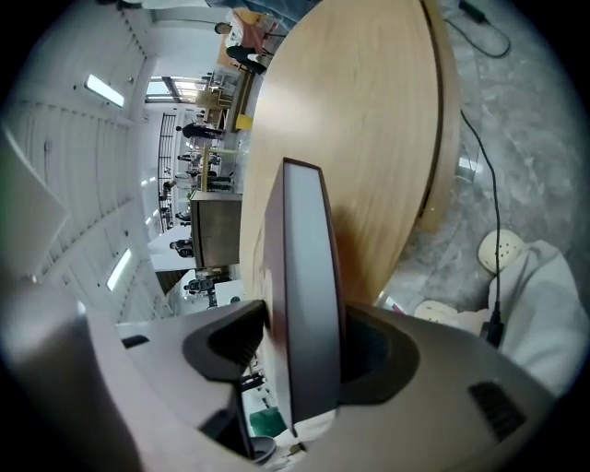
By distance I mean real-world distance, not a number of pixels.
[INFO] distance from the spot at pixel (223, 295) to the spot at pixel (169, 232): 2.63 m
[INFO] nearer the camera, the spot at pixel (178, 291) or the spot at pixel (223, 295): The spot at pixel (223, 295)
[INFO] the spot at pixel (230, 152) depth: 2.35 m
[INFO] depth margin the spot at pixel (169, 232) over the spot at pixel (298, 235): 3.07 m
